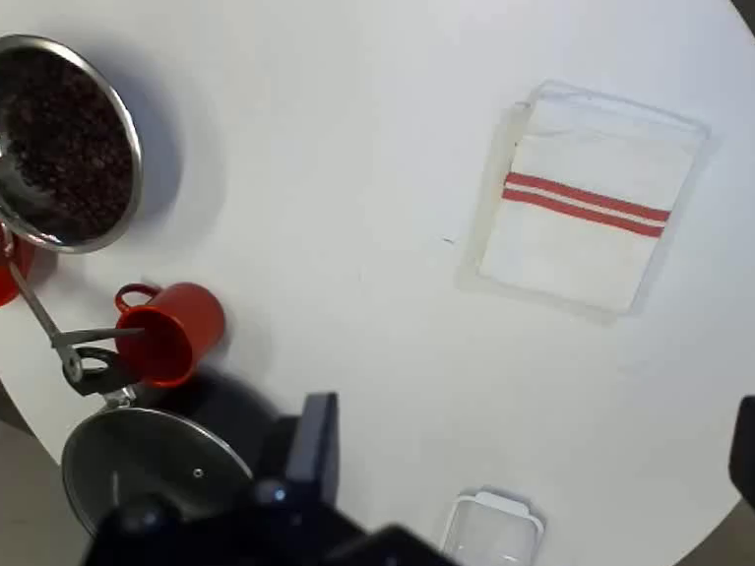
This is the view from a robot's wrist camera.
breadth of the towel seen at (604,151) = 147 millimeters
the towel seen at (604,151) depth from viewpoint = 621 millimeters
